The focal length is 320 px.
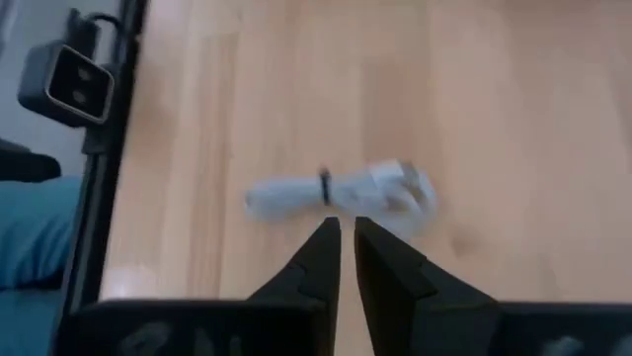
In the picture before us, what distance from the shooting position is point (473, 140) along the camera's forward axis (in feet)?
0.64

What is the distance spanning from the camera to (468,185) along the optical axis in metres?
0.19

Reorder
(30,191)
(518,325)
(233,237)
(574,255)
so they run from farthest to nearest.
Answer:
(30,191) > (233,237) > (574,255) > (518,325)

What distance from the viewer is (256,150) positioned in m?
0.23

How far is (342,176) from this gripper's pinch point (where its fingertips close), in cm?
9.9

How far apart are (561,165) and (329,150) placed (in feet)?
0.44

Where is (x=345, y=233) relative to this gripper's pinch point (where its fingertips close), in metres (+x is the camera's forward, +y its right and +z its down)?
(0.086, 0.009, 0.015)

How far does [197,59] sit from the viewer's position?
0.26m

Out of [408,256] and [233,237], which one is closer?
[408,256]

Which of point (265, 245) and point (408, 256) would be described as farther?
point (265, 245)

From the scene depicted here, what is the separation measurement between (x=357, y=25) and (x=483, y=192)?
14.7cm

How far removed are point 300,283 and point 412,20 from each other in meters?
0.22

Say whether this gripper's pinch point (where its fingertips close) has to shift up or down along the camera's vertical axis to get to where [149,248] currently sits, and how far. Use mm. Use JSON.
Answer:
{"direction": "down", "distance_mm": 30}

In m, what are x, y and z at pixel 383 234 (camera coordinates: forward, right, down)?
(0.090, 0.020, 0.016)

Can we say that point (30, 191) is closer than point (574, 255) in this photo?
No

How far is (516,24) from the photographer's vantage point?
20.8cm

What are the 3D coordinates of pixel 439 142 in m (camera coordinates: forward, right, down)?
(0.198, 0.078, -0.022)

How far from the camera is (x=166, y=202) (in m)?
0.23

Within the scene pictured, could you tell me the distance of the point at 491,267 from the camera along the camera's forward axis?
17.3 centimetres

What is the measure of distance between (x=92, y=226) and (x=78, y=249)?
1.8cm

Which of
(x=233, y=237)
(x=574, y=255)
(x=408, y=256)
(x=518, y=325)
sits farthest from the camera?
(x=233, y=237)

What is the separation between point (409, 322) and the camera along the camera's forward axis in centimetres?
6.3

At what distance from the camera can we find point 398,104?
0.21 metres

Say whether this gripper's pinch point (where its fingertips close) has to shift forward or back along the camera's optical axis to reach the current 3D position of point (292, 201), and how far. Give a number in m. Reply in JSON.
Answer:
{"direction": "forward", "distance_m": 0.097}

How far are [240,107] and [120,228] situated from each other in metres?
0.12

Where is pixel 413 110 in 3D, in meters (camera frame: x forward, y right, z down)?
(0.208, 0.065, -0.045)
